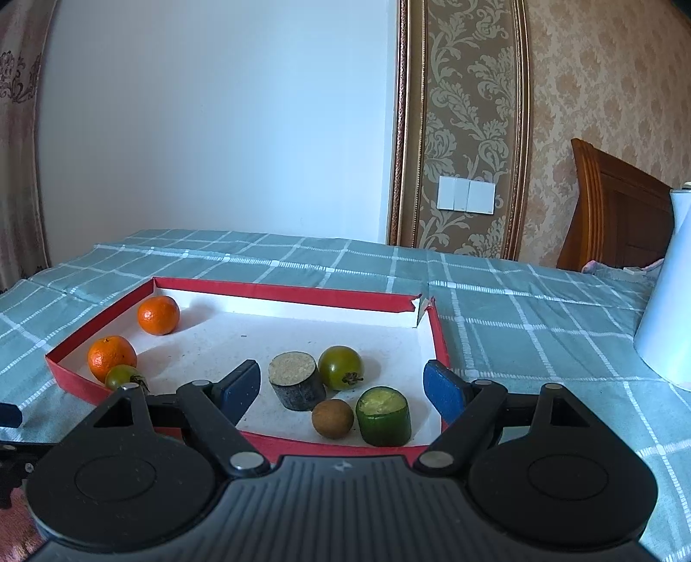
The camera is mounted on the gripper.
> From the camera, how far is the halved green fruit near <382, 412>? Use cm. Just the number.
17.9
> From the camera, how far is the green tomato near <339, 367>? Use cm. Just the number.
22.4
> From the camera, how far is the small brown round fruit near <332, 416>? Use cm. Just the number.
18.6
> From the camera, how far is the dark cut cylinder? Use cm. Just the number.
20.6
> To pick up the dark cut cylinder, how wide is it across? Use cm. Just the number.
3.2
